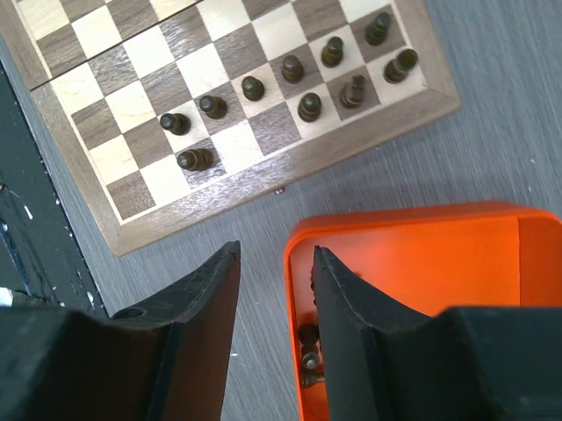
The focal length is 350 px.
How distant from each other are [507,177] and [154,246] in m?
0.293

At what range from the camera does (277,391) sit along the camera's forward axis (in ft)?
0.998

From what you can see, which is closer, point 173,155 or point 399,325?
point 399,325

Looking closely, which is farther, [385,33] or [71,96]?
[71,96]

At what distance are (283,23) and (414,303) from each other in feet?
0.781

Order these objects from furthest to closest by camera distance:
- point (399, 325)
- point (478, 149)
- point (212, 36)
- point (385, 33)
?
point (478, 149) → point (212, 36) → point (385, 33) → point (399, 325)

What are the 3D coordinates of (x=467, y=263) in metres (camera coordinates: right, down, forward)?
(0.149, 0.043, 0.275)

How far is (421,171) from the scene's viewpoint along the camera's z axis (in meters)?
0.270

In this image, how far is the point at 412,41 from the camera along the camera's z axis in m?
0.234

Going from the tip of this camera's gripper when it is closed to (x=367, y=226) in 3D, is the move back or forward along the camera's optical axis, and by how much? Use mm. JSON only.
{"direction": "forward", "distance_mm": 75}

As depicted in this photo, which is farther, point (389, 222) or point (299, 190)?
point (299, 190)

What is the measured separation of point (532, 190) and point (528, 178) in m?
0.010

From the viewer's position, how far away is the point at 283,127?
0.816 ft

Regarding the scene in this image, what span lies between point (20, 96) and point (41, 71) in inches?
1.97

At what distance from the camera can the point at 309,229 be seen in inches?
9.09

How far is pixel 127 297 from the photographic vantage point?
0.995ft

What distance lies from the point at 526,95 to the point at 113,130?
0.312m

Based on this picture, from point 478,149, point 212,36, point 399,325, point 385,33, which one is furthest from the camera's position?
point 478,149

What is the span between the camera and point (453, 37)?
0.836 feet

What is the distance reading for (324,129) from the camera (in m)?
0.247

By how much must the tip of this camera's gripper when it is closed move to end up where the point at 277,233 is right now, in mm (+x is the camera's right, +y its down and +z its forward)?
(-2, 1, 136)

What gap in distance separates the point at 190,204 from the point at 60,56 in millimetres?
147

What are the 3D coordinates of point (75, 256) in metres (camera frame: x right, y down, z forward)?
(-0.183, 0.041, 0.302)

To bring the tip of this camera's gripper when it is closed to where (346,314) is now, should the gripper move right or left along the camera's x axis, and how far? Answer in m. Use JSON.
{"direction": "right", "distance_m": 0.017}

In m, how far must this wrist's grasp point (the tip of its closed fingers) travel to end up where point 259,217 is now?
0.137

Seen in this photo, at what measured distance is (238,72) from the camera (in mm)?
245

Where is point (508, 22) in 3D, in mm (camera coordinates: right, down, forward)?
(167, -138, 250)
